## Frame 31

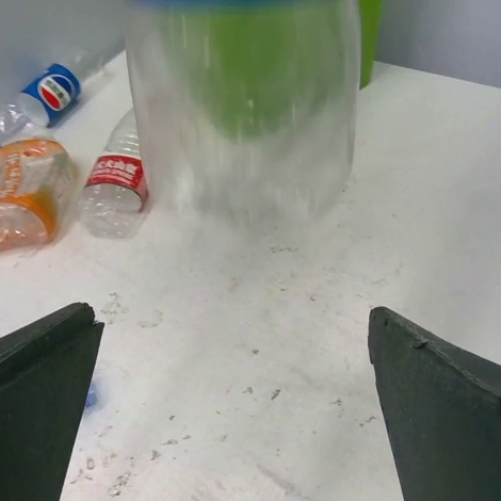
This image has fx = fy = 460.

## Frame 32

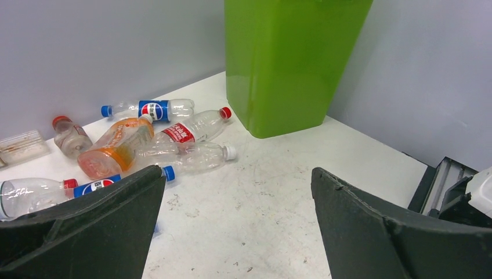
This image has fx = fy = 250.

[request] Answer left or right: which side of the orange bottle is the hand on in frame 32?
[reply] right
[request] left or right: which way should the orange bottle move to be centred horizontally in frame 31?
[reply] right
